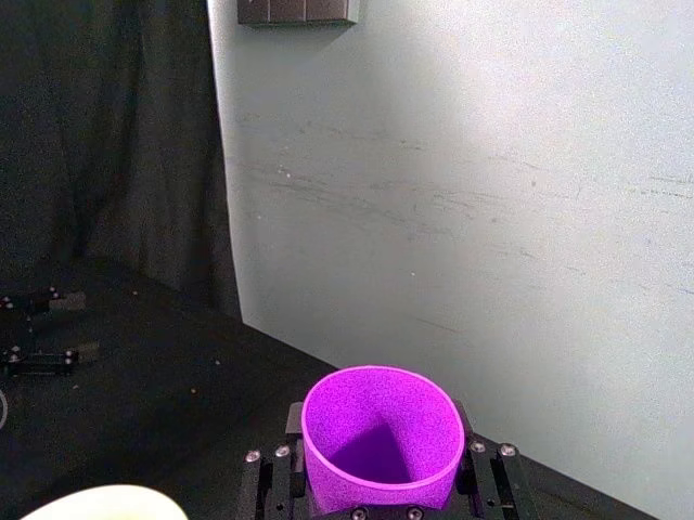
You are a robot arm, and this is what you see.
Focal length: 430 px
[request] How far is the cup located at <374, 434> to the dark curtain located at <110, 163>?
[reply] 35.8 inches or so.
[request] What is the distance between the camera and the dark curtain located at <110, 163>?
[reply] 34.4 inches, roughly.
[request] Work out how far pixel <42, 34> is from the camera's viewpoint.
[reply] Pixel <42, 34> sits about 29.1 inches away.
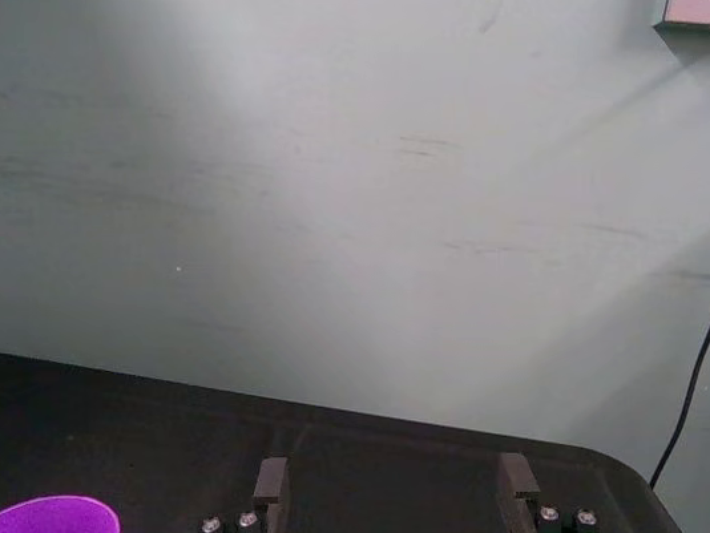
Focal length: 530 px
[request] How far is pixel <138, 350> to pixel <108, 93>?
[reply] 16.1 inches or so.
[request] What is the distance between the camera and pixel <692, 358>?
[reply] 30.8 inches, roughly.
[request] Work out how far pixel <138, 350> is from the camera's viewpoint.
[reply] Pixel <138, 350> sits about 34.4 inches away.
